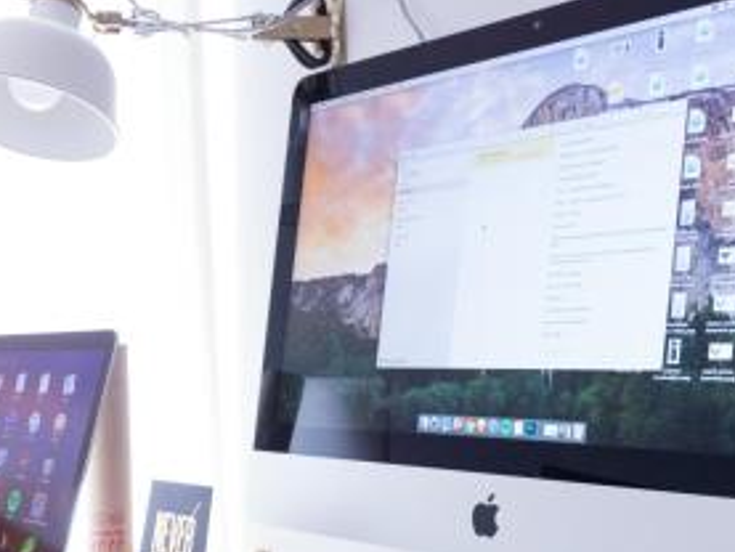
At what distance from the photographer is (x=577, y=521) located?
2.43 ft

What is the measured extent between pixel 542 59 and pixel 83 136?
556mm

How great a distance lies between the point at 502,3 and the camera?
115cm

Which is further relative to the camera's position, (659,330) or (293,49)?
(293,49)

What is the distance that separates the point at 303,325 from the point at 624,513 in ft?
1.22

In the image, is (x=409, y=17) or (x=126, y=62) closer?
(x=409, y=17)

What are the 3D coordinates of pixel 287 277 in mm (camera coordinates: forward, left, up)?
(1031, 71, -1)

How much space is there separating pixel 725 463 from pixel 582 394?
4.4 inches

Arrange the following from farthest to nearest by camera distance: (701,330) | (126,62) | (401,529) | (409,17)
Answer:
(126,62), (409,17), (401,529), (701,330)

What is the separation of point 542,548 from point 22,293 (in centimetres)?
89

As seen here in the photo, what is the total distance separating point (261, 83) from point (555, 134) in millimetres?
727

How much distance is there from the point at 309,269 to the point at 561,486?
1.13 ft

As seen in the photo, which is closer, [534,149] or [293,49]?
[534,149]

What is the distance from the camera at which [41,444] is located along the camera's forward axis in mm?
1033

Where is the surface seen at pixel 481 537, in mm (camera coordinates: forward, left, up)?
(797, -79, -180)

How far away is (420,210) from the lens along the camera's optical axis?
908 mm

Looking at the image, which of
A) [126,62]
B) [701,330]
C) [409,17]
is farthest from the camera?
[126,62]

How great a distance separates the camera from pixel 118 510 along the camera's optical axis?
108 centimetres

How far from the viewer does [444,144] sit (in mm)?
902

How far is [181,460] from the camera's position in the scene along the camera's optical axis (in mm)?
1535

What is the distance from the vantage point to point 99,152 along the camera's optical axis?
120 cm

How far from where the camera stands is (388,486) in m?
0.87

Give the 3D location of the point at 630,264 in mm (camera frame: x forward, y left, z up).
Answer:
(748, -171, 8)
